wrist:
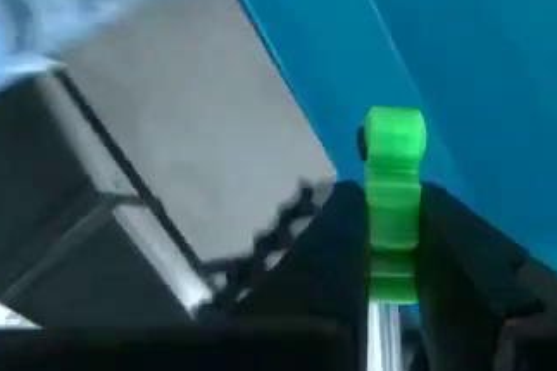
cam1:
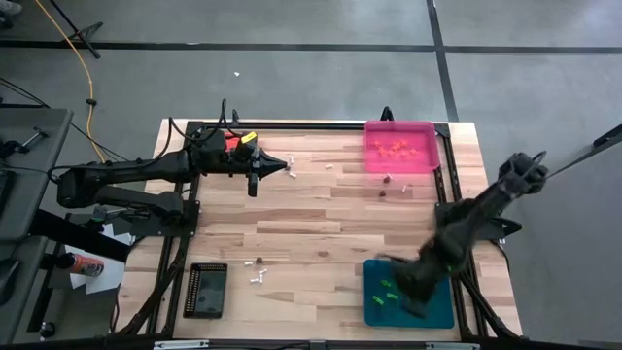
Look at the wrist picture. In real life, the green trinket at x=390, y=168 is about 3.5 cm long.
